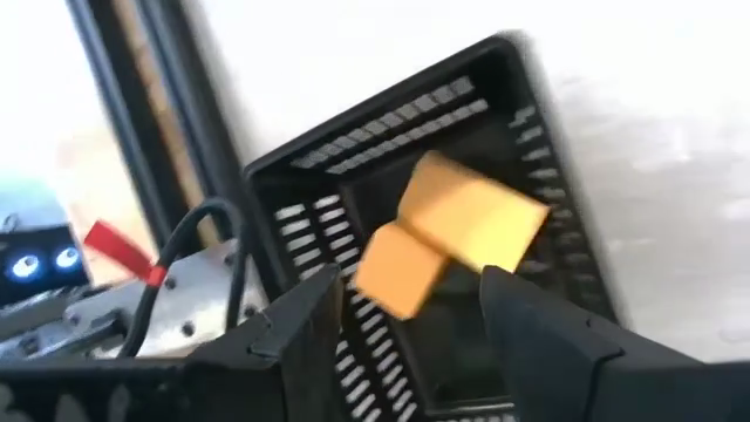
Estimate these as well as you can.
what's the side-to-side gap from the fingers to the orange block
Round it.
0.02 m right.
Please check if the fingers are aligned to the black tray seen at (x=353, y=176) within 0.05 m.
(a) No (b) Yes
(b)
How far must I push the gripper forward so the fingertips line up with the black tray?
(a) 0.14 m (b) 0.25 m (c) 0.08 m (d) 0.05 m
(c)
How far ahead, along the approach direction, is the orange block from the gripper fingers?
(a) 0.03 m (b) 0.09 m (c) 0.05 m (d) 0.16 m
(a)
